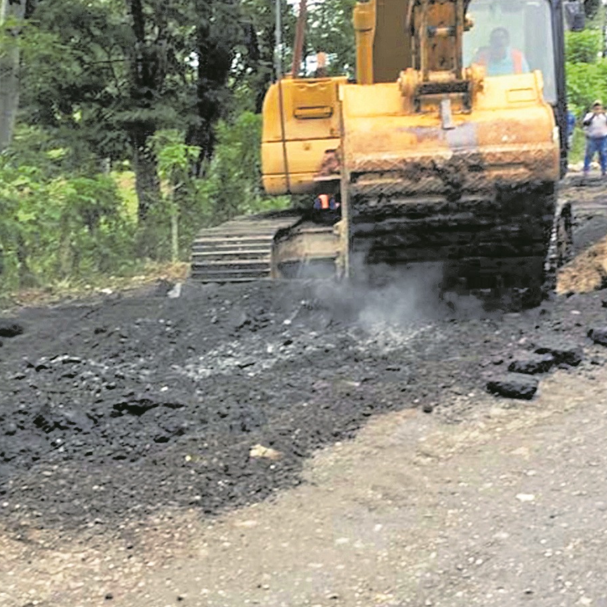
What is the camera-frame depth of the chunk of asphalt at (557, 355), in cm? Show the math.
Edges: (533, 351), (582, 353)
True span parallel to the image plane: about 29.6 cm
Span in pixels = sqrt((582 - 533)^2 + (353 - 351)^2) = 49 px
Focal length: about 1090 px
Depth = focal length * true span / span in pixels = 1090 * 29.6 / 49 = 658.4 cm
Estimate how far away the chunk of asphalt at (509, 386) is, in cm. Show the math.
Edges: (486, 383), (538, 388)
True span parallel to the image plane: about 28.8 cm
Span in pixels = sqrt((538 - 486)^2 + (388 - 383)^2) = 52 px
Depth = focal length * true span / span in pixels = 1090 * 28.8 / 52 = 603.7 cm
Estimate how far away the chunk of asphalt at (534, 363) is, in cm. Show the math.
Edges: (509, 363), (555, 363)
True span parallel to the image plane: about 27.7 cm
Span in pixels = 555 - 509 = 46 px
Depth = focal length * true span / span in pixels = 1090 * 27.7 / 46 = 656.4 cm
